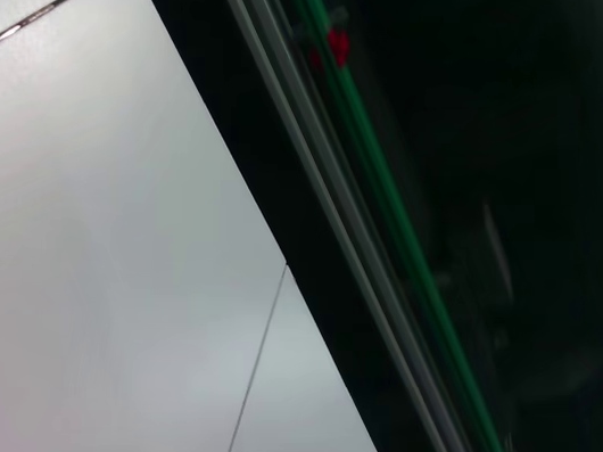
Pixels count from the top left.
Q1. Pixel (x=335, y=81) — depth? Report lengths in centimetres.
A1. 241

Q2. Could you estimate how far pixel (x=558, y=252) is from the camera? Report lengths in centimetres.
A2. 303

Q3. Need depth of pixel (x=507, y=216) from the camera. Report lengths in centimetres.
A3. 303

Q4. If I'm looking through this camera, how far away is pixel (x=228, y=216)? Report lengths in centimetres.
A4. 78

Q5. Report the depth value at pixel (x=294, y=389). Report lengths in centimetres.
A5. 81

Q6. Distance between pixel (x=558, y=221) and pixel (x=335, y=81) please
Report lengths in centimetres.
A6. 121

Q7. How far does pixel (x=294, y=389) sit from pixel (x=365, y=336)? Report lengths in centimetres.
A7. 203

